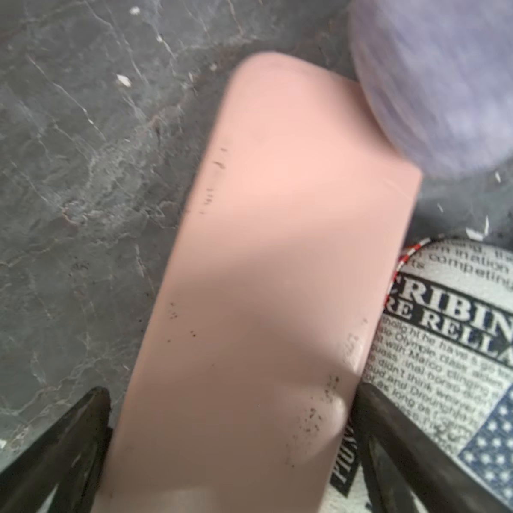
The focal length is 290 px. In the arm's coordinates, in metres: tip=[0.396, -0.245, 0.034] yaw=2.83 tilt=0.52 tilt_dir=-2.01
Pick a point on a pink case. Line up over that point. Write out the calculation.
Pink case: pixel (267, 266)
Where the gripper would land: (232, 407)
Error right in the image ≈ 0.010 m
Error up in the image ≈ 0.043 m
Image right, in the arm's axes = (cos(yaw), sin(yaw)) = (cos(2.83), sin(2.83)) = (-0.952, 0.307)
Image up, in the arm's axes = (-sin(yaw), cos(yaw)) = (-0.307, -0.952)
Move = error right × image right + error up × image up = 0.010 × (-0.952, 0.307) + 0.043 × (-0.307, -0.952) = (-0.023, -0.038) m
Goal = tip + move = (0.396, -0.245) + (-0.023, -0.038) = (0.373, -0.283) m
Length of the move = √((-0.023)² + (-0.038)²) = 0.044 m
Lined up before moving (within 0.02 m)? 0.044 ≥ 0.02, so no
